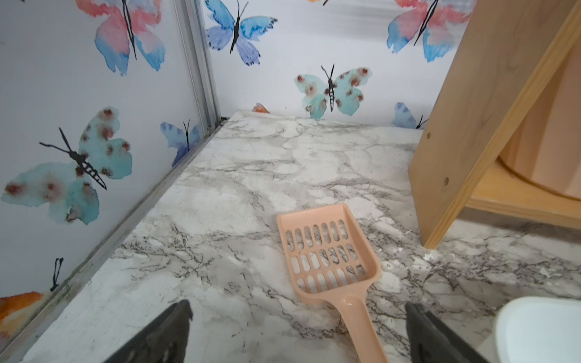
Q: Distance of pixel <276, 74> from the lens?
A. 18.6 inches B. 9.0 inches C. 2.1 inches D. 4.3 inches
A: A
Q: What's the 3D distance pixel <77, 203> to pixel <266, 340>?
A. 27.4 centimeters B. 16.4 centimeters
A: A
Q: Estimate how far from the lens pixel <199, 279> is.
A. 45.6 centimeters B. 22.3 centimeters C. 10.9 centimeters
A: B
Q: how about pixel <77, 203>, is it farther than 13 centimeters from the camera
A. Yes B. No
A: A
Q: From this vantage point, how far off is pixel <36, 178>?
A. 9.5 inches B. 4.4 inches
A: A
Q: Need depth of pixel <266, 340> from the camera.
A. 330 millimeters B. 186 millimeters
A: B
